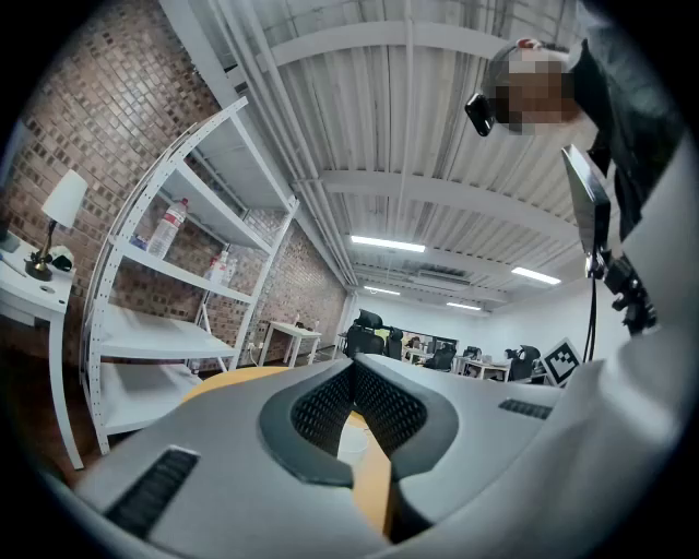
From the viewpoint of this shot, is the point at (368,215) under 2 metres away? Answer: no
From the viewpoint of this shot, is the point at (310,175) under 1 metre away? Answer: no
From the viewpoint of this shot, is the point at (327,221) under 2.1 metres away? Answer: no
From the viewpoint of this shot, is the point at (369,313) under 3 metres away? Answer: yes
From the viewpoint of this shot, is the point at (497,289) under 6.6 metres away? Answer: yes
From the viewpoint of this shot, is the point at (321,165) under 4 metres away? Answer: yes
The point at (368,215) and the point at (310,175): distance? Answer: 1.19 metres
